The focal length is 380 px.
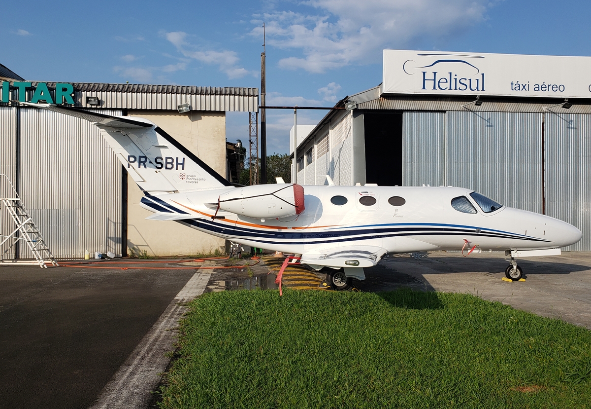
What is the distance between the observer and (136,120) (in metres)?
9.82

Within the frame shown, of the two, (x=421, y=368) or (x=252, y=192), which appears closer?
(x=421, y=368)

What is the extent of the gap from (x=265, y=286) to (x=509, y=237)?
702 centimetres

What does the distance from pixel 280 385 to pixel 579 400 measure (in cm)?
333

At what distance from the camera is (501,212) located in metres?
10.7

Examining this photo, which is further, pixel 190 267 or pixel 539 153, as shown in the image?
pixel 539 153

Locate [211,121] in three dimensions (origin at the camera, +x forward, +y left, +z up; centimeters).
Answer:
(1698, 377, 374)

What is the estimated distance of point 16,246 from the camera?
16.0 meters

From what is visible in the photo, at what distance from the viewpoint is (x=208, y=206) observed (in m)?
9.98

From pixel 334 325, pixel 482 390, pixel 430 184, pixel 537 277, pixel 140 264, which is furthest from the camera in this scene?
pixel 430 184

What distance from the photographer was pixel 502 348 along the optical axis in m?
5.57

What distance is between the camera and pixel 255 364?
16.2 feet

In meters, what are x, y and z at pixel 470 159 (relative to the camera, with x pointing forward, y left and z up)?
(18.33, -8.49, 2.17)

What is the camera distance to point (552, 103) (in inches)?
737

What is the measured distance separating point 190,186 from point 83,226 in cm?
867

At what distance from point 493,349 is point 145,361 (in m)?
5.03

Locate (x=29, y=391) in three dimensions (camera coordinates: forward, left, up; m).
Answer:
(4.51, 3.18, -2.23)

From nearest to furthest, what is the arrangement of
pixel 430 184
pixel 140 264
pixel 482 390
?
pixel 482 390 → pixel 140 264 → pixel 430 184

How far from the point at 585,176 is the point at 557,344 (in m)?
17.1

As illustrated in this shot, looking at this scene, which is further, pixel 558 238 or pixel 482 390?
pixel 558 238

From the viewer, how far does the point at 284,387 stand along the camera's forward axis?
4363mm

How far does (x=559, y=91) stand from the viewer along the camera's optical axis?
59.8 feet

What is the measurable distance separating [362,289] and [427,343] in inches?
166
